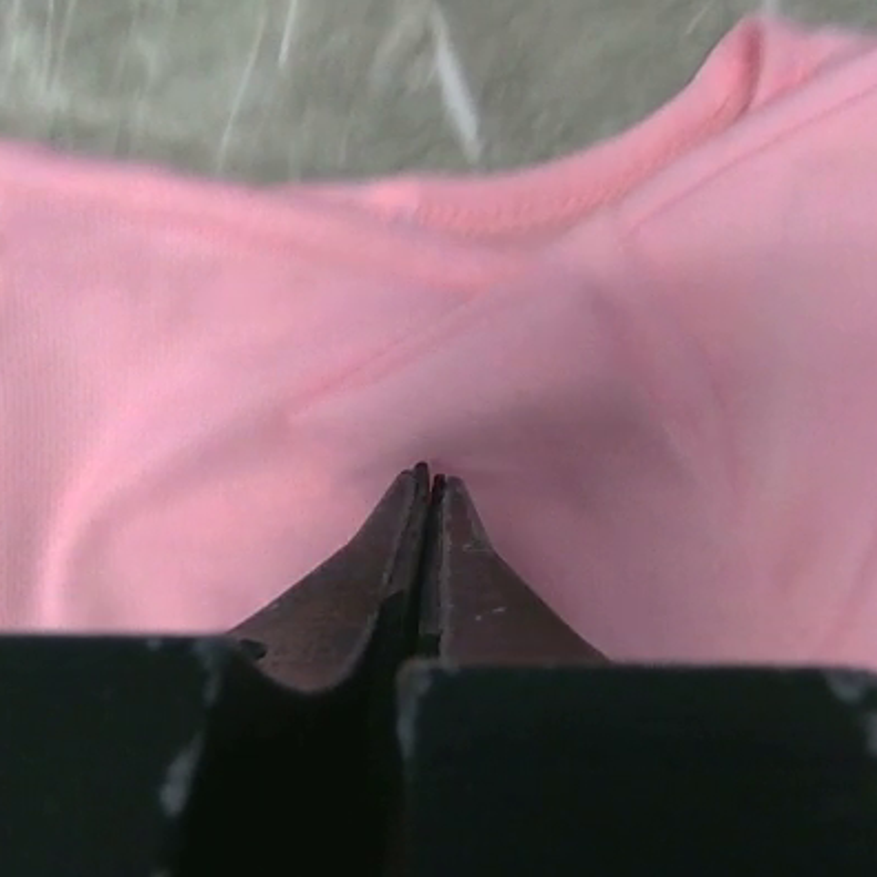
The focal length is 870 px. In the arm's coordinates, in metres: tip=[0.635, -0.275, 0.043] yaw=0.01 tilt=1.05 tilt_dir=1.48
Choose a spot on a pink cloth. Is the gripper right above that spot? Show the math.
Pink cloth: pixel (705, 351)
Where the gripper would land: (423, 497)
Gap right in the image ≈ 0.053 m
Gap up in the image ≈ 0.029 m
Image right, in the arm's axes = (cos(yaw), sin(yaw)) = (cos(0.01), sin(0.01)) = (1.000, 0.010)
Image up, in the arm's axes = (-sin(yaw), cos(yaw)) = (-0.010, 1.000)
Move = gap right · image right + gap up · image up = 0.053 · (1.000, 0.010) + 0.029 · (-0.010, 1.000) = (0.053, 0.030) m
Goal = tip + move = (0.635, -0.275) + (0.053, 0.030) = (0.688, -0.245) m
Distance to move = √(0.053² + 0.030²) = 0.061 m
Lined up (within 0.02 m)? 0.061 ≥ 0.02, so no
